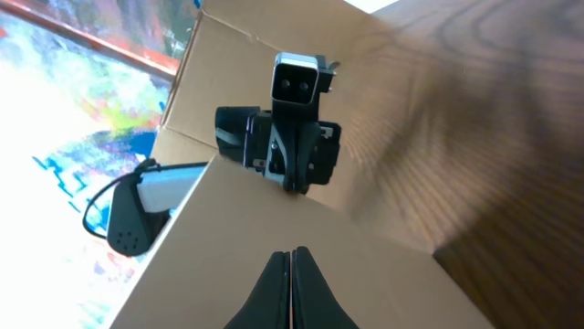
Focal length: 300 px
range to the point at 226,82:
96 centimeters
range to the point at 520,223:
22 centimeters
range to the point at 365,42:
81 centimeters
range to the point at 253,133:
31 centimeters
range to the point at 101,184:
107 centimeters
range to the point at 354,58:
86 centimeters
